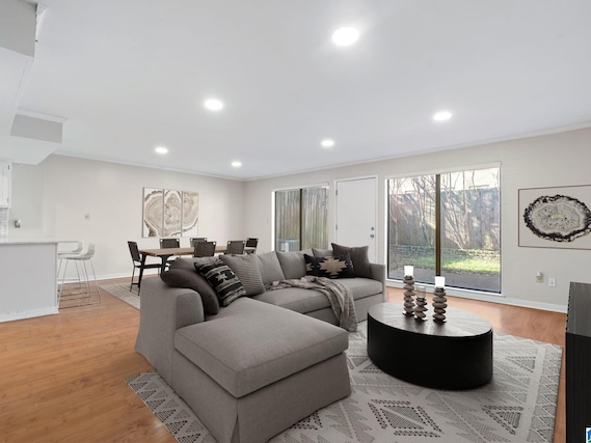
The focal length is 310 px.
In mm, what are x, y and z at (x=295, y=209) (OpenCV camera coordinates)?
(-4, -327, 8039)

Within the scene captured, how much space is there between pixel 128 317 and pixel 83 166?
392 cm

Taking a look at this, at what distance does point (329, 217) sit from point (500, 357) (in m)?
4.51

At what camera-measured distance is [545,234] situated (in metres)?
4.28

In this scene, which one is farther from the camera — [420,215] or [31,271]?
[420,215]

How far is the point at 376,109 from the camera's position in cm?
354

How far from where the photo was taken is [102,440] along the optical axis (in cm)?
162

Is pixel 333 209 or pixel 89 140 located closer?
pixel 89 140

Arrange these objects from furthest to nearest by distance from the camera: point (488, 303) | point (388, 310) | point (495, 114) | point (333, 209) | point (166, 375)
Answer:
point (333, 209), point (488, 303), point (495, 114), point (388, 310), point (166, 375)

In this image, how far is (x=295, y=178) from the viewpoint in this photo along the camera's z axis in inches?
304

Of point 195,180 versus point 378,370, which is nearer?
point 378,370

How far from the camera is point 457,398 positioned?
2.04 metres

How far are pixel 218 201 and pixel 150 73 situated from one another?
5793 mm

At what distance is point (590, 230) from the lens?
395 cm

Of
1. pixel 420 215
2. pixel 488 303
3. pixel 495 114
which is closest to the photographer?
pixel 495 114

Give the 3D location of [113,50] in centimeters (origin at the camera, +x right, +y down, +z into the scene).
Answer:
(-139, -131, 233)

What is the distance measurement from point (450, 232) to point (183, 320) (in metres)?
4.87

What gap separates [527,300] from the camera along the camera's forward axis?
445cm

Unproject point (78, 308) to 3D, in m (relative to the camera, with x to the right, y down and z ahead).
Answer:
(-2.93, 1.18, 4.11)

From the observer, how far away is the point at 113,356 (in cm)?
263

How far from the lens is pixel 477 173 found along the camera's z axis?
204 inches

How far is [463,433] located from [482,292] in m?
3.81

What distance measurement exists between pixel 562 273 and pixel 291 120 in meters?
4.17
